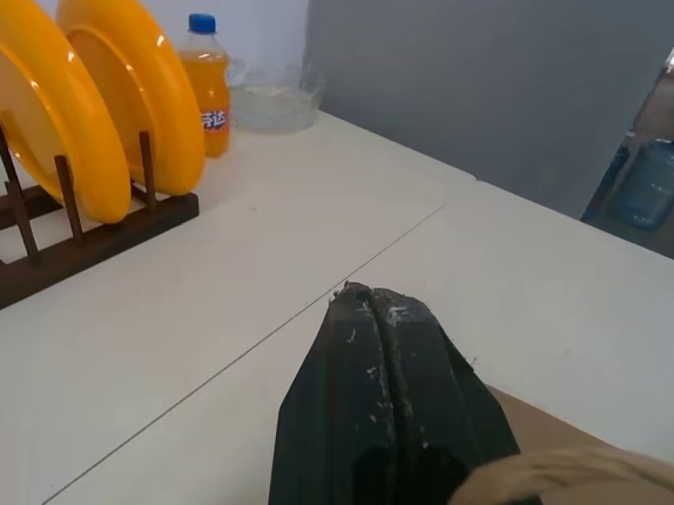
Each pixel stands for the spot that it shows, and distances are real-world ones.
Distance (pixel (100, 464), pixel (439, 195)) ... 17.6 inches.
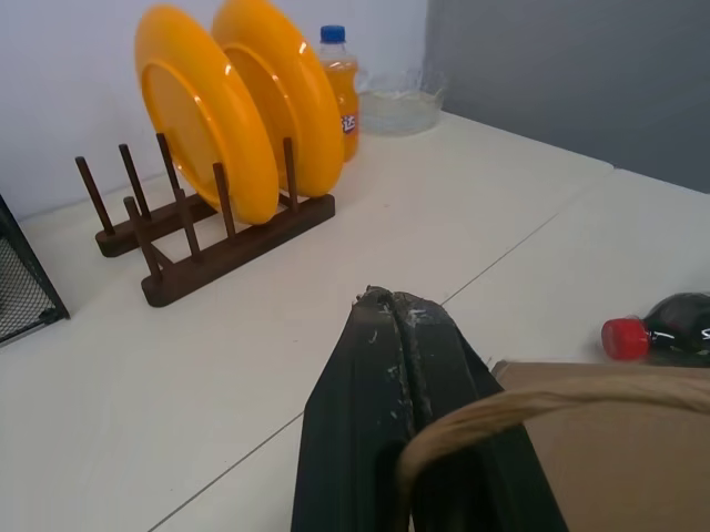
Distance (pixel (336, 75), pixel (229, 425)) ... 15.6 inches.
